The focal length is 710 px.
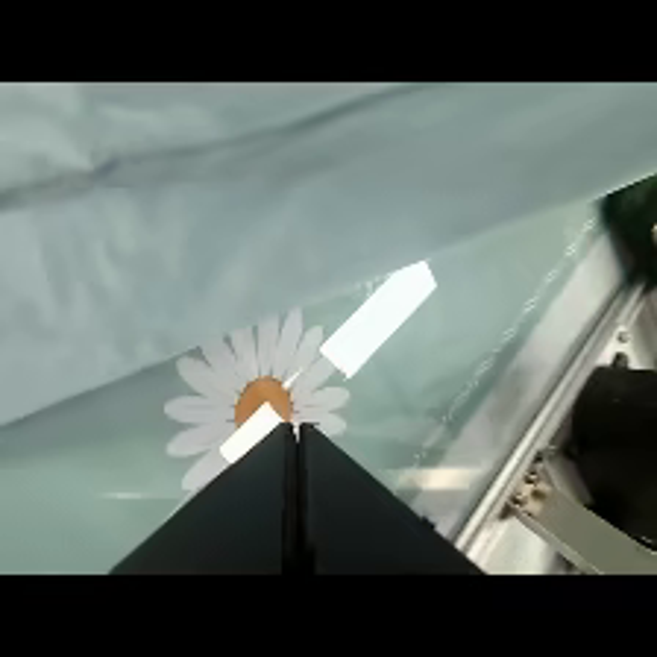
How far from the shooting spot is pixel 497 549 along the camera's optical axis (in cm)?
52.7

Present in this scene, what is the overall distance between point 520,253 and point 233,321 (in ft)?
0.87

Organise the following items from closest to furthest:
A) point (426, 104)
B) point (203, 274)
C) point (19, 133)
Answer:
point (19, 133)
point (203, 274)
point (426, 104)

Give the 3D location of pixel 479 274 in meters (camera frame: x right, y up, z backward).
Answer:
(0.124, 0.047, -0.504)

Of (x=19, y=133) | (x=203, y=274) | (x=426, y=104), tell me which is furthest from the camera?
(x=426, y=104)

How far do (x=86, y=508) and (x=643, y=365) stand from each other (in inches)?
21.12

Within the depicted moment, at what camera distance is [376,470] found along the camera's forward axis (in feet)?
1.47

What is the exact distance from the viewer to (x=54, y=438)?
12.36 inches

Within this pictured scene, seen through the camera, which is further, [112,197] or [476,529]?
[476,529]

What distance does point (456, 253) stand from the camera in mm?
487

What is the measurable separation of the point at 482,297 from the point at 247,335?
0.675ft

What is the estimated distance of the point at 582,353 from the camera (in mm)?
593

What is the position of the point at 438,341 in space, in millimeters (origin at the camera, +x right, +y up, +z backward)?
(90, -1, -479)

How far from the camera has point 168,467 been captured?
35.1 centimetres

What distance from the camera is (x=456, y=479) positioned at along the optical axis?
49.9 centimetres

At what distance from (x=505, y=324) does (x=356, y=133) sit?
19.2 centimetres

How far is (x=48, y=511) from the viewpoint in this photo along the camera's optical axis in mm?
313

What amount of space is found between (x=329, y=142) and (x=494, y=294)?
18.0 cm

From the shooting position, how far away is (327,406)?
0.42m

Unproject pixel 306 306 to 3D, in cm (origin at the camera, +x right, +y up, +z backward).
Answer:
(0.0, 1.9, -40.4)

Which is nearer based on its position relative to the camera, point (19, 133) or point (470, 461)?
point (19, 133)

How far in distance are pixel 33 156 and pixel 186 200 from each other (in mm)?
76

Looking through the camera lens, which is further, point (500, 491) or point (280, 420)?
point (500, 491)
